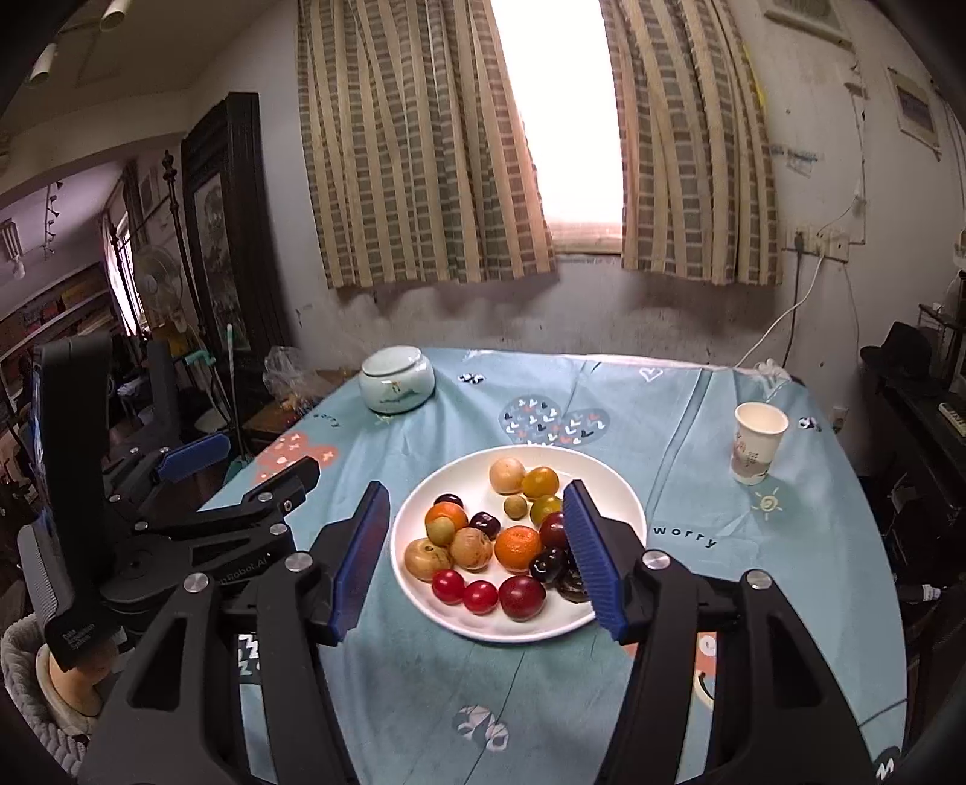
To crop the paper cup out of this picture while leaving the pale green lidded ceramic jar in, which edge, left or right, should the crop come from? right
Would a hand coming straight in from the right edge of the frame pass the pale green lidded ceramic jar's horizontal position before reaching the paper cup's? no
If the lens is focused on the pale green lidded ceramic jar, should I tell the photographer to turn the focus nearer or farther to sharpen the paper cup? nearer
